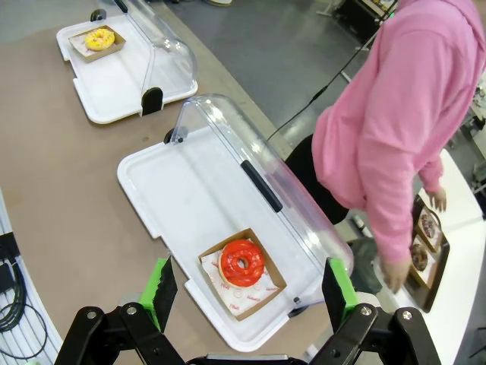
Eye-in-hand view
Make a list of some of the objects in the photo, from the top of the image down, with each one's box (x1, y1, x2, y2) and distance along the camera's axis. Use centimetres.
- white tray with clear lid: [56, 0, 197, 124], 62.1 cm
- cardboard food tray: [68, 25, 126, 63], 60.8 cm
- yellow frosted donut: [85, 28, 115, 51], 64.4 cm
- white tray with clear lid: [118, 95, 353, 352], 61.7 cm
- cardboard food tray: [415, 205, 443, 252], 86.2 cm
- red frosted donut: [219, 240, 264, 287], 52.2 cm

